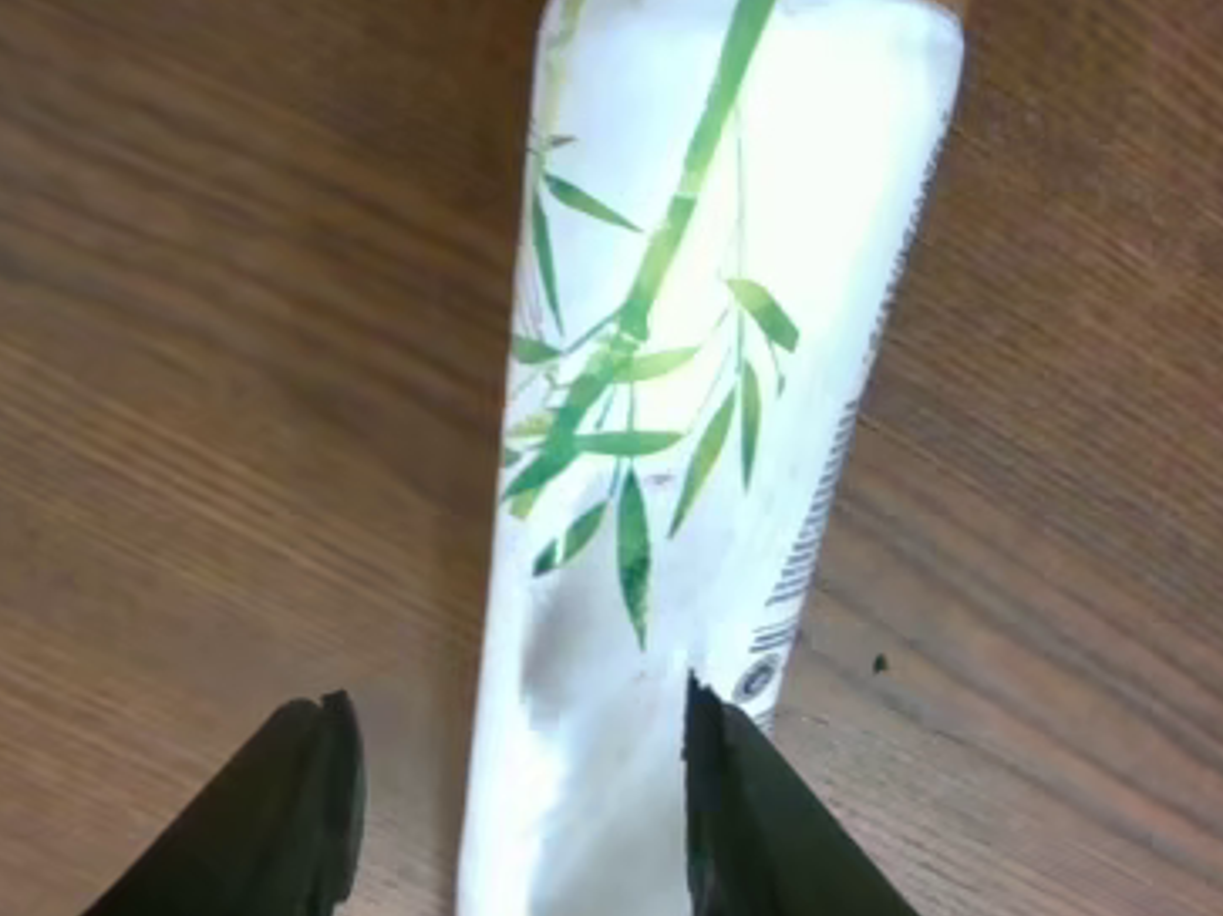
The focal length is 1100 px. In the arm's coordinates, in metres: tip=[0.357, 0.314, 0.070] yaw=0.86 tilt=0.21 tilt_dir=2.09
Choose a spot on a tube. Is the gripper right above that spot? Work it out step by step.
Tube: pixel (749, 48)
Going straight down, the gripper lands at: (462, 473)
Offset right in the image: about 0.031 m
Offset up in the image: about 0.062 m
Image right, in the arm's axes = (cos(yaw), sin(yaw)) = (cos(0.86), sin(0.86)) = (0.652, 0.758)
Image up, in the arm's axes = (-sin(yaw), cos(yaw)) = (-0.758, 0.652)
Move = offset right * image right + offset up * image up = 0.031 * (0.652, 0.758) + 0.062 * (-0.758, 0.652) = (-0.027, 0.064) m
New position = tip + move = (0.357, 0.314) + (-0.027, 0.064) = (0.330, 0.378) m
Distance to move = sqrt((-0.027)^2 + 0.064^2) = 0.069 m
Lined up (within 0.02 m)? 0.069 >= 0.02, so no
